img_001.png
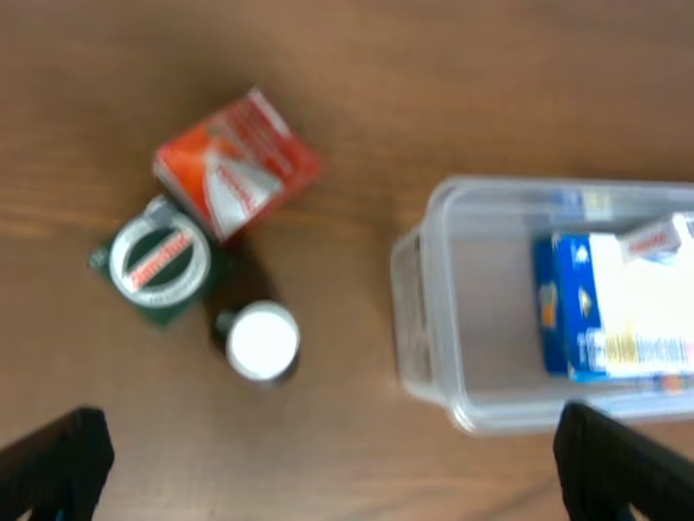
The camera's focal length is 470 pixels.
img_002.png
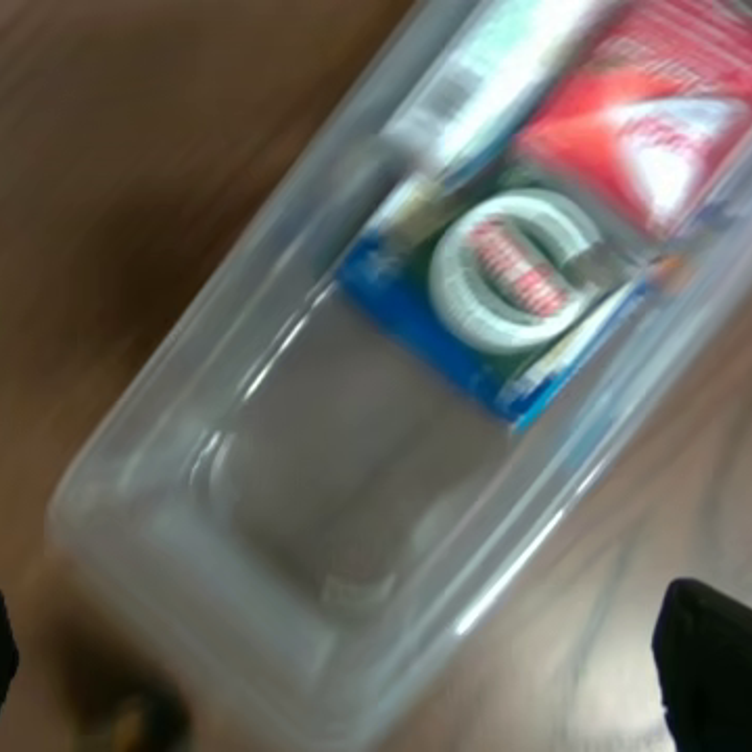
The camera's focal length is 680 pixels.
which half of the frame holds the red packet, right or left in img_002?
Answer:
right
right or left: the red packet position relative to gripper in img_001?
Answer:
left
